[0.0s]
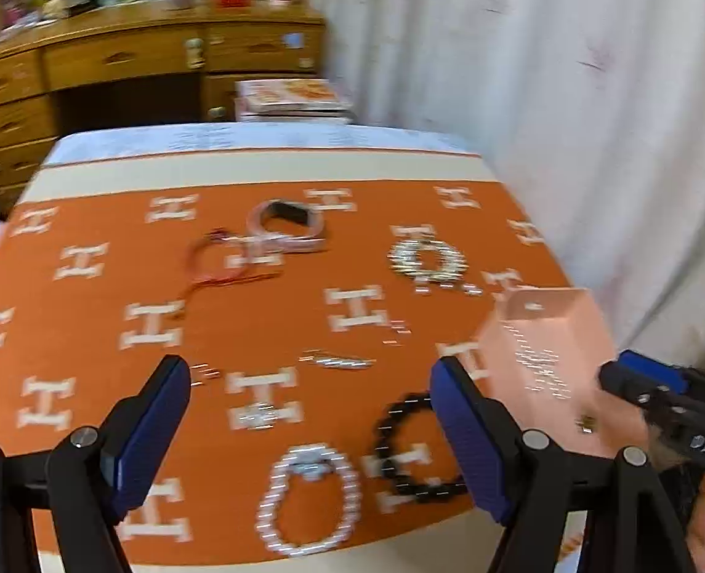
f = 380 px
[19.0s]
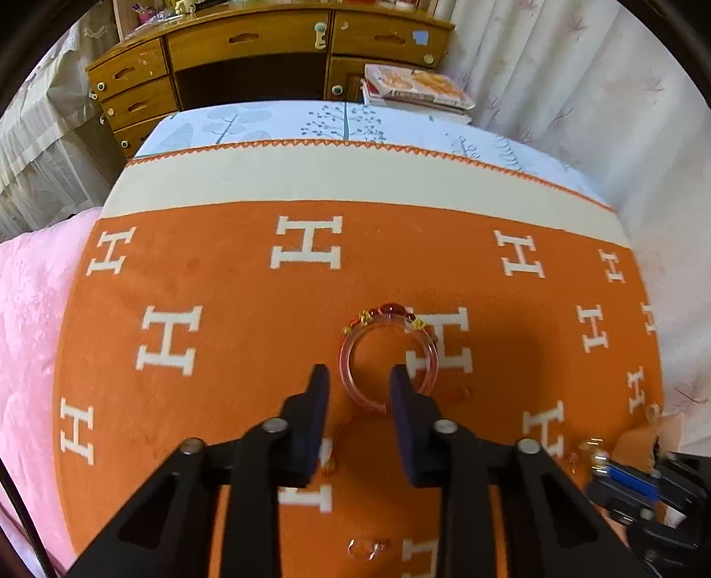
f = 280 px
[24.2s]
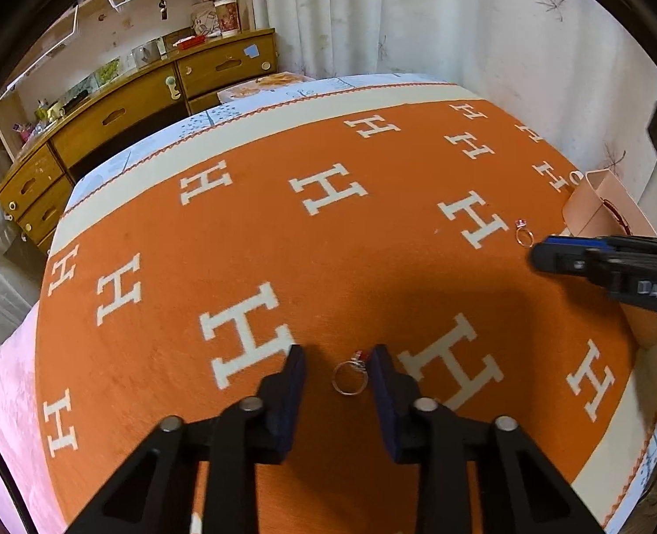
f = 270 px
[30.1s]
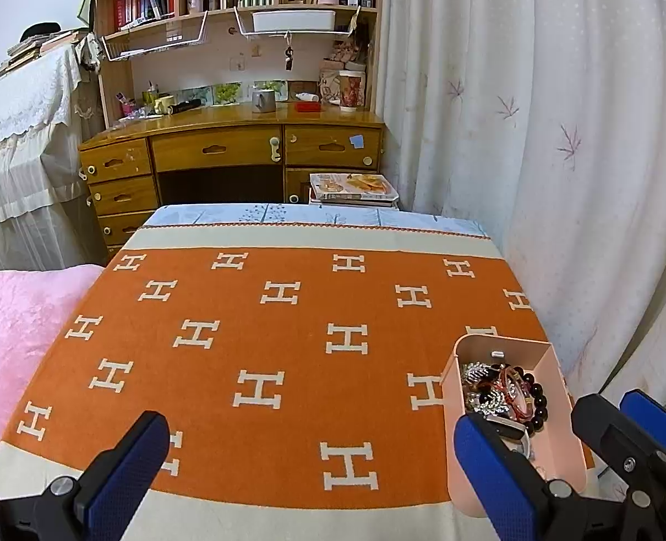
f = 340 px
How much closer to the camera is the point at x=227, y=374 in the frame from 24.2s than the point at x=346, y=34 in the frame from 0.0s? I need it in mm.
734mm.

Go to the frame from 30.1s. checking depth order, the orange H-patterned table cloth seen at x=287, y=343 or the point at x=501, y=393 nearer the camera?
The point at x=501, y=393.

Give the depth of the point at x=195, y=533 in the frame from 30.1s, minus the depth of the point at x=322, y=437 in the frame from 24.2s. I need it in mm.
84mm.

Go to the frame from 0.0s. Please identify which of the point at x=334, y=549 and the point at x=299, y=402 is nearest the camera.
The point at x=334, y=549.

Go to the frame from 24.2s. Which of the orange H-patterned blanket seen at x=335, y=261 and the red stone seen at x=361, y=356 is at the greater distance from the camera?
The orange H-patterned blanket.

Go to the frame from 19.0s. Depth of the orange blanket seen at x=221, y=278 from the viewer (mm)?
Approximately 167mm.

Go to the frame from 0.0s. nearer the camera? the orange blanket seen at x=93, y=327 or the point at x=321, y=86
The orange blanket seen at x=93, y=327.

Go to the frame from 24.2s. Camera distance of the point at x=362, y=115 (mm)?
Approximately 268mm.

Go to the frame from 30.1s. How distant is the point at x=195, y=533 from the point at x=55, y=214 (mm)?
Approximately 1425mm.

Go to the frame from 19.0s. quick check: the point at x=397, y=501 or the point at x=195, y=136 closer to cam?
The point at x=397, y=501.

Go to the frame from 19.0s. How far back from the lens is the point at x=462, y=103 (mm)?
Approximately 523mm.

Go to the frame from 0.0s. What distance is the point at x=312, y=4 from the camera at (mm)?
Approximately 978mm.

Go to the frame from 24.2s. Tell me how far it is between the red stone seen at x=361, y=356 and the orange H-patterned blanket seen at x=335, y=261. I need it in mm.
Approximately 57mm.

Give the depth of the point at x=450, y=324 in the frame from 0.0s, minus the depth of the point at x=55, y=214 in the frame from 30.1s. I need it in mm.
-712mm.

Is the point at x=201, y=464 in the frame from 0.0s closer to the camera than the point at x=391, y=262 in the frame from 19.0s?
No.

